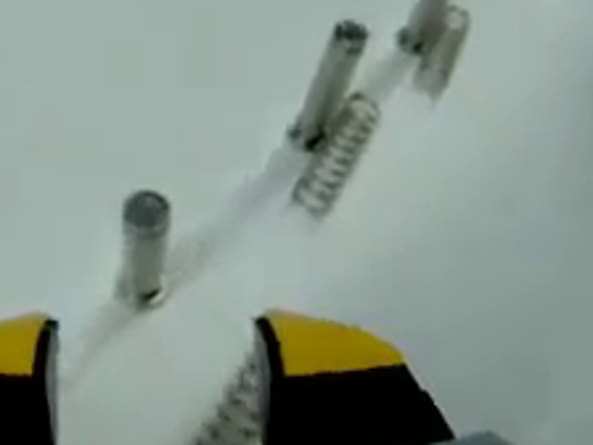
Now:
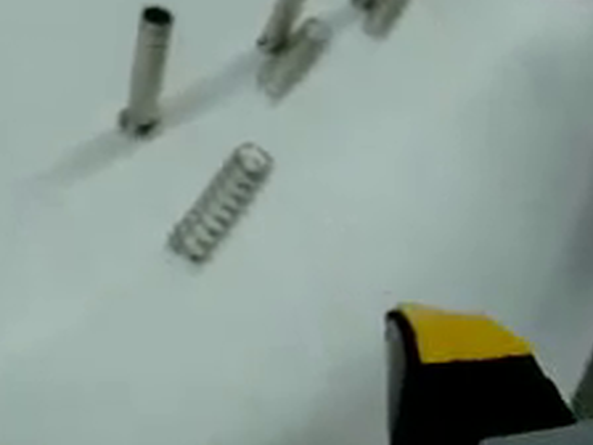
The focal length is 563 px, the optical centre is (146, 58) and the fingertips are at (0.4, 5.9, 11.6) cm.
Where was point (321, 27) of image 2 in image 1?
[370, 102]
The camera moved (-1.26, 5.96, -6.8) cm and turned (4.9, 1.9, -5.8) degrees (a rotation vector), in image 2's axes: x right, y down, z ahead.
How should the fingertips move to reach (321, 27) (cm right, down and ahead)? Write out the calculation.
Same point in image 1: (370, 102)
Lens distortion: large, but it has little effect on this depth
Corrected for the turn = (370, 102) rotated by (-4.9, -1.9, 5.8) degrees = (343, 172)
Disparity in y = 172 − 27 = 145 px
Pixels from centre = 172 − 58 = 114 px
Depth = (focal length × move down − pixels from centre × move ahead) ÷ disparity = (563 × 5.96 − 114 × (-6.8)) ÷ 145 = (3355.48 − (-775.2)) ÷ 145 = 4130.68 ÷ 145 = 28.5 cm
Right of the camera ≈ 9.2 cm
Down from the camera ≈ -1.6 cm
From the fingertips = (right, down, depth) − fingertips = (9.2, -1.6, 28.5) − (0.4, 5.9, 11.6) = (8.8, -7.5, 16.9) cm
Between the fingers? no
